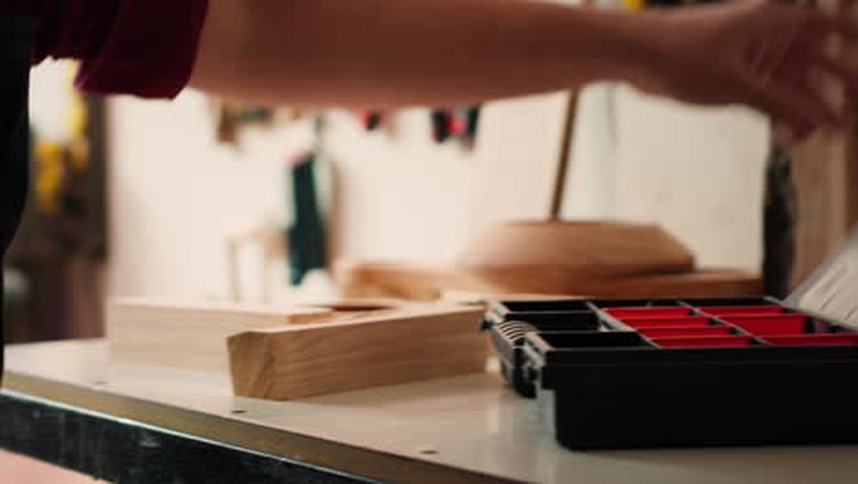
need distance the wooden block @ column 358, row 352 to the red compartment tray @ column 704, row 341
[meters] Answer in a sentence.
A string stretched from the wooden block @ column 358, row 352 to the red compartment tray @ column 704, row 341 would measure 0.30 m.
Depth reading at the red compartment tray @ column 704, row 341? [meters] Answer in a sentence.
The red compartment tray @ column 704, row 341 lies at roughly 1.12 m from the camera.
Distance of the wooden plank @ column 527, row 283 from the lens? [meters] Answer in a sentence.
The camera sees the wooden plank @ column 527, row 283 at a depth of 1.55 m.
length the wooden plank @ column 527, row 283 please
[meters] Answer in a sentence.
Measured end to end, the wooden plank @ column 527, row 283 is approximately 0.45 m.
